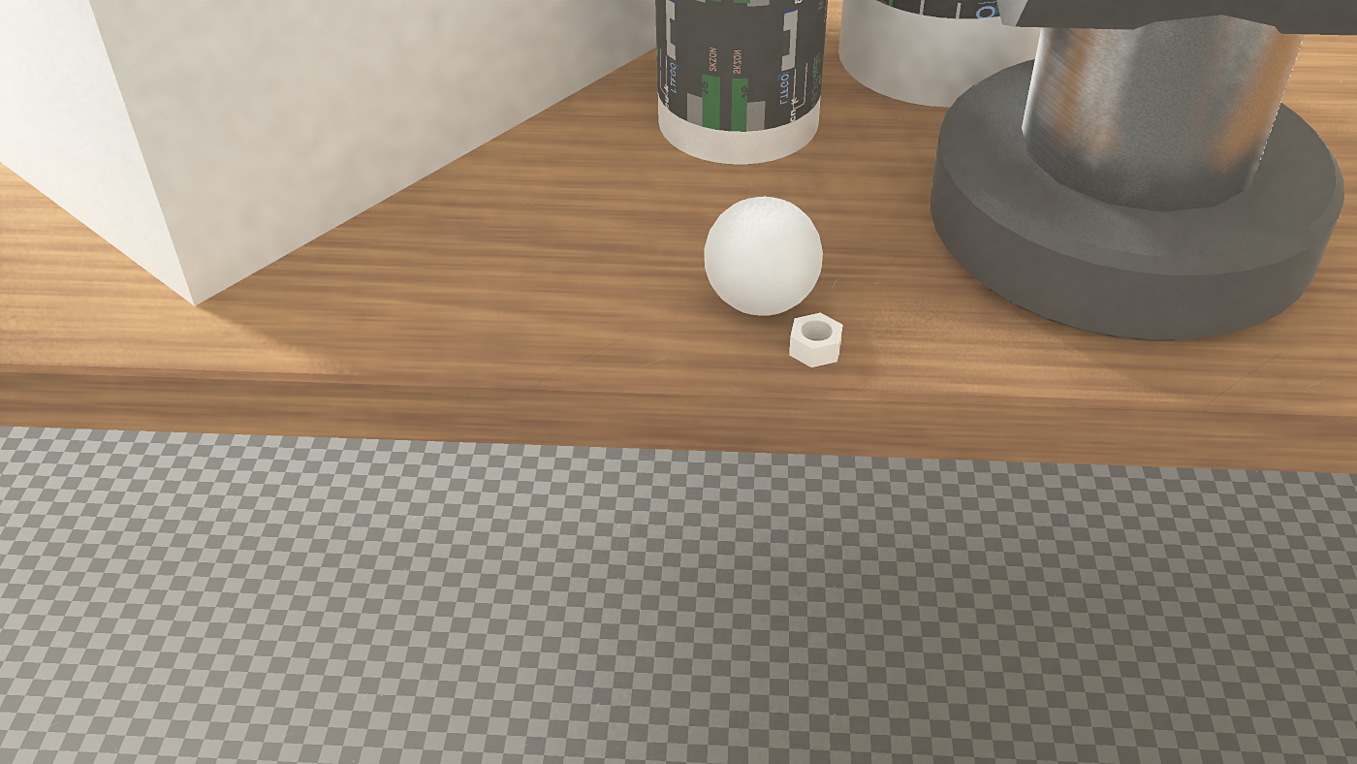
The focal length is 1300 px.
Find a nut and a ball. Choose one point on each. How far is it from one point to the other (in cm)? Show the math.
Nut: at (817, 332), depth ≈ 43.3 cm
Ball: at (763, 256), depth ≈ 41.7 cm
Offset across the image ≈ 3.0 cm
Depth offset = 43.3 − 41.7 = 1.6 cm
Distance = √(offset across the image² + depth offset²) = √(3.0² + 1.6²) = 3.4 cm
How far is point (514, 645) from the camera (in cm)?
121.2
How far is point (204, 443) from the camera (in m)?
1.408
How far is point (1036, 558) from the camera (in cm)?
128.0
